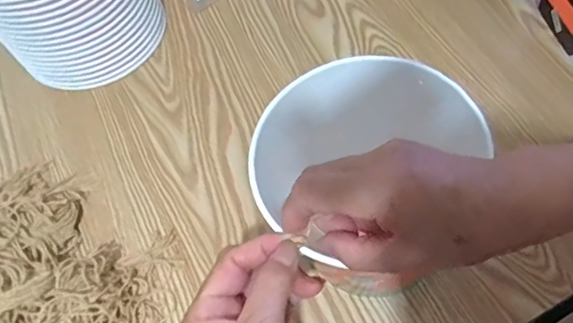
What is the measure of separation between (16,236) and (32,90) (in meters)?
0.207

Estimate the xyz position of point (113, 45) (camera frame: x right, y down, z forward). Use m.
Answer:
(-0.180, -0.123, 0.570)

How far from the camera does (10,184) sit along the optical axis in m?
0.530

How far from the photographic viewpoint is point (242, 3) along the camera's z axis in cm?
62.7

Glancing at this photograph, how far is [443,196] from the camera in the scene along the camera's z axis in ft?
0.802

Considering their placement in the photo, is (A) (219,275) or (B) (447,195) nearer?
(B) (447,195)

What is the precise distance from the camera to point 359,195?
0.833ft

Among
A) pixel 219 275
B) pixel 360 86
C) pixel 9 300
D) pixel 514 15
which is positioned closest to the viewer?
pixel 219 275

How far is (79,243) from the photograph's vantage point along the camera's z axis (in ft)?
1.617

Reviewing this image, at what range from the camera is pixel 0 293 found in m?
0.430

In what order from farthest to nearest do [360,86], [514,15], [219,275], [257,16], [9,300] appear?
[257,16]
[514,15]
[9,300]
[360,86]
[219,275]

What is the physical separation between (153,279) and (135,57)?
257 millimetres

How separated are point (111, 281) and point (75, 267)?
2.9 centimetres

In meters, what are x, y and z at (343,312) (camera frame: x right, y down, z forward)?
(0.049, 0.126, 0.416)

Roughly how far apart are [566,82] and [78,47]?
51.2 cm

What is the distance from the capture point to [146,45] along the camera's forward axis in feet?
1.946

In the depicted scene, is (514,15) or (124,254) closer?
(124,254)

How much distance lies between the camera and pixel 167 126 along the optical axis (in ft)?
1.809

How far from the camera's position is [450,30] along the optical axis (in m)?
0.556

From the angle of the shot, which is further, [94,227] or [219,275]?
[94,227]

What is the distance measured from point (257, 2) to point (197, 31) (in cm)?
7.9

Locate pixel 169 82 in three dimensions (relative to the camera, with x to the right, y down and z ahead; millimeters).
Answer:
(-125, -87, 581)

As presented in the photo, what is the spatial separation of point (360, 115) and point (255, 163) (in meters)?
0.092
